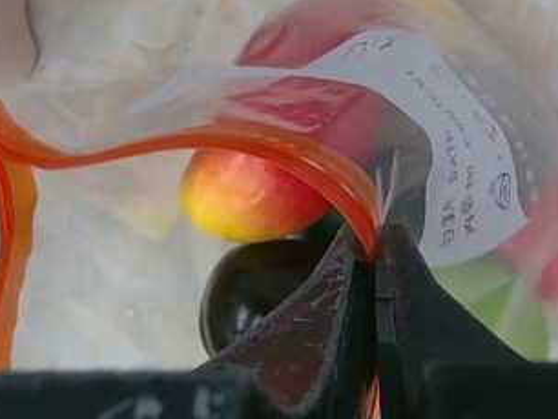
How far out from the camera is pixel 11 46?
409mm

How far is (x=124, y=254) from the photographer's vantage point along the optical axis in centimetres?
42.6

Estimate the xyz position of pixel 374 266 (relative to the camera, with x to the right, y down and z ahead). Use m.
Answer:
(0.016, 0.009, 0.117)

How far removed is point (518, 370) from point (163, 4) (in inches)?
16.15

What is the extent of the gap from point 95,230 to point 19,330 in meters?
0.073

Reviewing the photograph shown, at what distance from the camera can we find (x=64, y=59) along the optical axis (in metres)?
0.433

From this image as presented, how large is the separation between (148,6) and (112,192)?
0.109 metres

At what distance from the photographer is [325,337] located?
8.8 centimetres

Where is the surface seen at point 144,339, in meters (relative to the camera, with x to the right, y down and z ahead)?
(-0.072, 0.071, 0.425)

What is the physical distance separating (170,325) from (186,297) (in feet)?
0.059

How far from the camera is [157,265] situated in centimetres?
42.1

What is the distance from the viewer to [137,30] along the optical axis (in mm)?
421

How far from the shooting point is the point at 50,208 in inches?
17.23

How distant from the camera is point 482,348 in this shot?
82 millimetres

